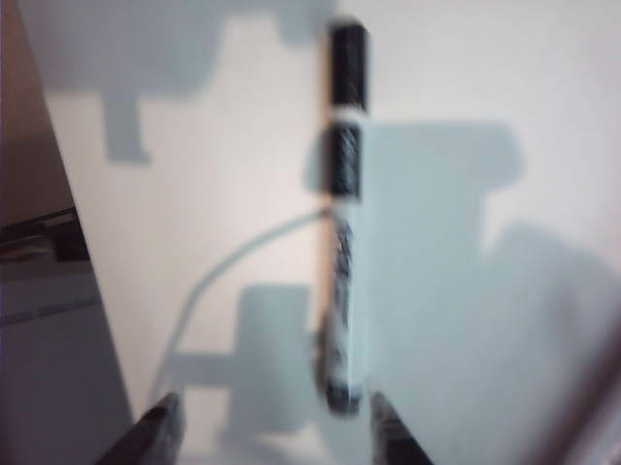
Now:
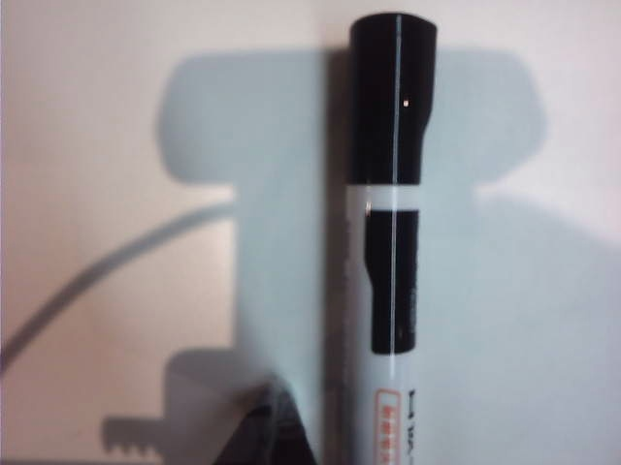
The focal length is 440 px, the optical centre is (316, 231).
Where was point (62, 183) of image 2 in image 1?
[214, 127]
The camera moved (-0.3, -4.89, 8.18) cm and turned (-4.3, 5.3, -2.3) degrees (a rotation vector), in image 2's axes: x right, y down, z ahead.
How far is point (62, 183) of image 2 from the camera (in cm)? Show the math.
In image 1: (214, 127)
Lens distortion: small
Without the rotation = (214, 127) rotated by (4.3, -5.3, 2.3) degrees = (172, 83)
Parallax in x = 172 - 62 = 110 px
Pixels from centre = 172 - 316 = -144 px
Depth = (focal length · move right - pixels from centre · move ahead) / parallax = (440 · (-0.3) - (-144) · 8.18) / 110 = (-132 - (-1177.92)) / 110 = 1045.92 / 110 = 9.5 cm
